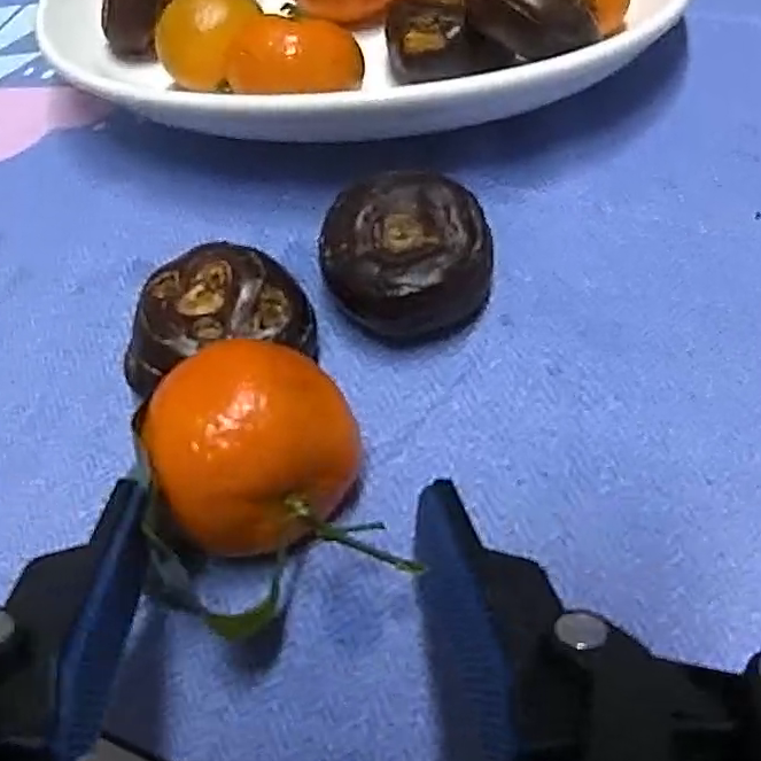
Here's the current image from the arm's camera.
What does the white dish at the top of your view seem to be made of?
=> It seems to be made of glazed ceramic or a similar glossy material.
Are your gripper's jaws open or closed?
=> Open
What's the minimum gripper opening that fits around the dimpled leafy tangerine at x=248, y=465? Use a full sentence.
=> The estimated width of the dimpled leafy tangerine at x=248, y=465 is 0.036 meters.
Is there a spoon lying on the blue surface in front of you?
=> No, there is no spoon in view.
